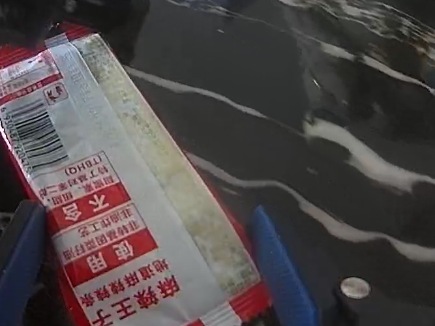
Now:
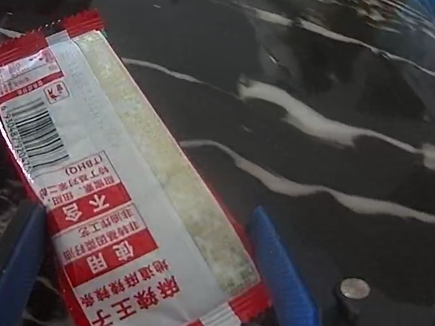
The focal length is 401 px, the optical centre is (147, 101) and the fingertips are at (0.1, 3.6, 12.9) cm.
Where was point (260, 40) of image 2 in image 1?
[306, 64]
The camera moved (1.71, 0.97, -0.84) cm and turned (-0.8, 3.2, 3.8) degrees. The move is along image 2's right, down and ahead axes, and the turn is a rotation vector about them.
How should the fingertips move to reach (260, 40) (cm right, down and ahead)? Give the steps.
Match in image 1: (306, 64)
Lens distortion: too large to triangulate
Depth by eye ≈ 18.9 cm
Right of the camera ≈ 5.5 cm
Down from the camera ≈ -3.0 cm
Offset = (right, down, depth) - fingertips = (5.5, -3.0, 18.9) - (0.1, 3.6, 12.9) = (5.4, -6.6, 6.0) cm
Is that point where the fingertips would close? no
